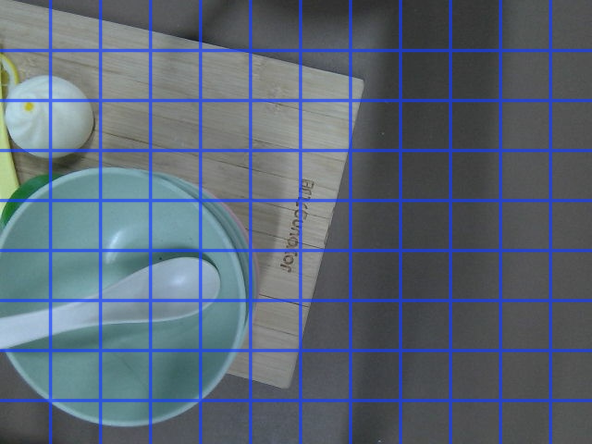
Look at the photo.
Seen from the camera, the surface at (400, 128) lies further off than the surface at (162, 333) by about 2.6 in.
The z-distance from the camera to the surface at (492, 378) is 12.9 in.
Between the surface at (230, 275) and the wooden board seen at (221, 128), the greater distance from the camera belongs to the wooden board seen at (221, 128).
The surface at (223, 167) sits 12.7 in from the camera.
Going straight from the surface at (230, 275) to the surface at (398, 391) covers 6.8 in.
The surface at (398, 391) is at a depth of 12.9 in.
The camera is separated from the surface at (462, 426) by 12.9 in.
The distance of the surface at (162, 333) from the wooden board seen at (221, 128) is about 6.1 in.
